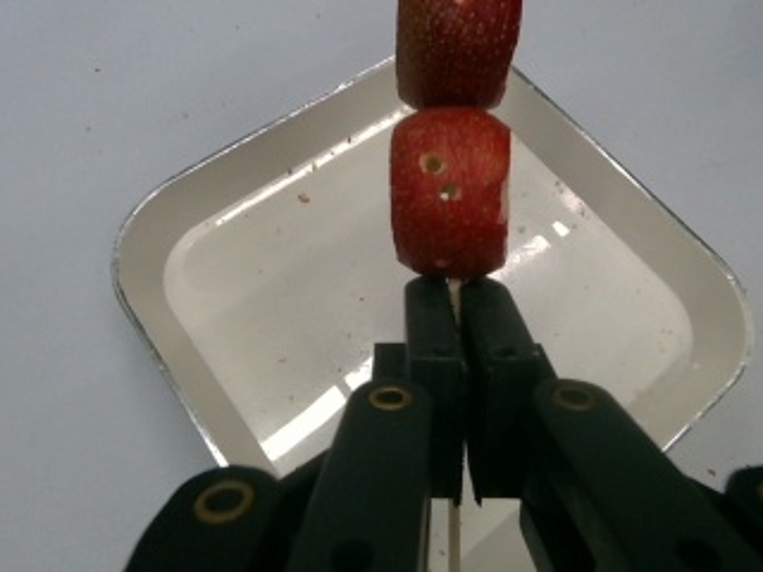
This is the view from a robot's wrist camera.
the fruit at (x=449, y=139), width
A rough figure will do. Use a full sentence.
The fruit at (x=449, y=139) measures 2cm across.
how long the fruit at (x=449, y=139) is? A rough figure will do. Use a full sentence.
Measured along its longest side, the fruit at (x=449, y=139) is about 3cm.
